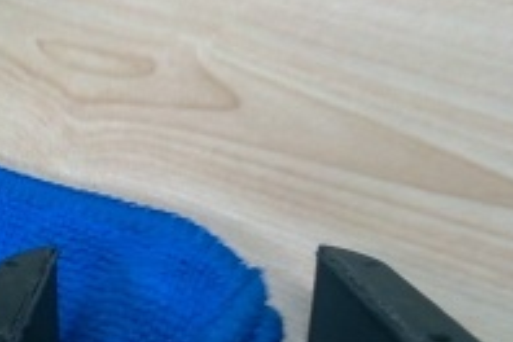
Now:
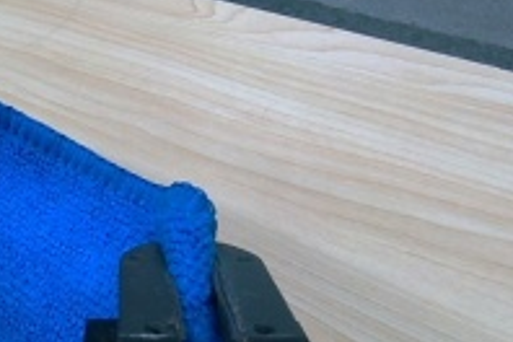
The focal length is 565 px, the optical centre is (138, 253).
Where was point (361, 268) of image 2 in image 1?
[437, 35]
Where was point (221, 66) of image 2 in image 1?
out of view
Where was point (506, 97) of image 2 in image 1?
out of view
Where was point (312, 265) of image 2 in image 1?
[355, 40]
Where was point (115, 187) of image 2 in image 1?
moved
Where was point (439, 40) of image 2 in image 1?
out of view
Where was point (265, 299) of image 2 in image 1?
on the gripper
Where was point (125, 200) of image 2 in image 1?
moved
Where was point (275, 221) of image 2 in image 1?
out of view
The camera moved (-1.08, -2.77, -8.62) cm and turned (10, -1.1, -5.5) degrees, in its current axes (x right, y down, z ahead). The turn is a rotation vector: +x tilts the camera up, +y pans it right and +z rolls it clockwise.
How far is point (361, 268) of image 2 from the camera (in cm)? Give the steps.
Same point in image 1: (437, 35)
Lens distortion: small
With the camera's turn undone = (437, 35) rotated by (-10, 1.1, 5.5) degrees = (451, 169)
Shift in y = 169 − 268 = -99 px
Pixels from centre = 169 − 253 = -84 px
Depth = (focal length × move down − pixels from centre × move ahead) ÷ shift = (565 × (-2.77) − (-84) × (-8.62)) ÷ (-99) = (-1565.05 − 724.08) ÷ (-99) = -2289.13 ÷ (-99) = 23.1 cm
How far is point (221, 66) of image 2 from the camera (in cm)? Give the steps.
Same point in image 1: out of view, so can't triangulate
Depth ≈ 32.0 cm
